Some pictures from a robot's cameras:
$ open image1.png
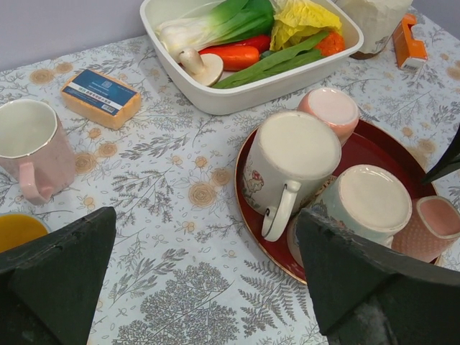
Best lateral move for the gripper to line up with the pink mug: left.
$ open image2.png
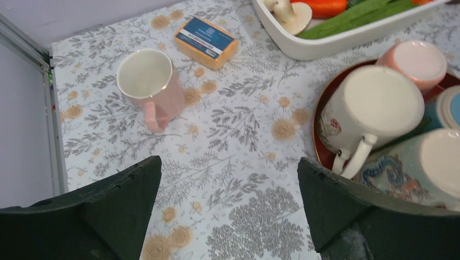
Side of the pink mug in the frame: right.
